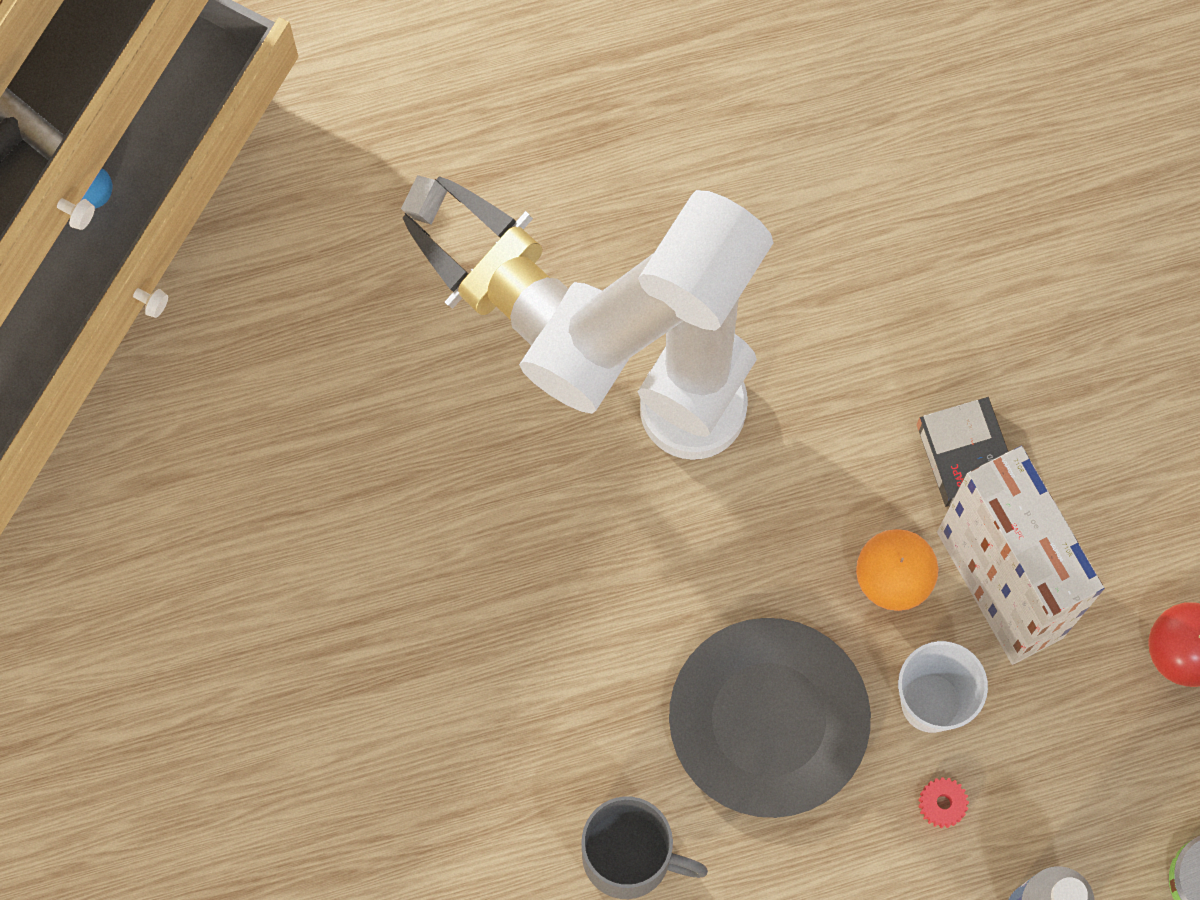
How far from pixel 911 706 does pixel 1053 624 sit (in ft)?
0.644

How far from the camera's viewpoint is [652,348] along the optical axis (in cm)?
272.4

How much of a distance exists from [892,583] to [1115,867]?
0.341 metres

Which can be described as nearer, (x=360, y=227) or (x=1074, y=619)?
(x=1074, y=619)

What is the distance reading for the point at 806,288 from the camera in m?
2.741

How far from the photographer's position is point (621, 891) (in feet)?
8.259

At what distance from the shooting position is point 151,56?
2.450m

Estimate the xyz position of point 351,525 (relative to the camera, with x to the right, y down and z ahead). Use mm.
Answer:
(-243, 74, 2675)

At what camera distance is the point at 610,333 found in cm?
236.2

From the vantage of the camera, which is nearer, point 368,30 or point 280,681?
point 280,681

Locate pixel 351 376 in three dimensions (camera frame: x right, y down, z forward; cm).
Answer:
(-24.6, -7.3, 271.5)

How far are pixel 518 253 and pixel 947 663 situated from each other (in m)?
0.564

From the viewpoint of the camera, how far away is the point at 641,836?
2.591 metres

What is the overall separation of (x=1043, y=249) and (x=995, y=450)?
0.747 ft

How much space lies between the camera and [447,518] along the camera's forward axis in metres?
2.677

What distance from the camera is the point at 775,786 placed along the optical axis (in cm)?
260.0
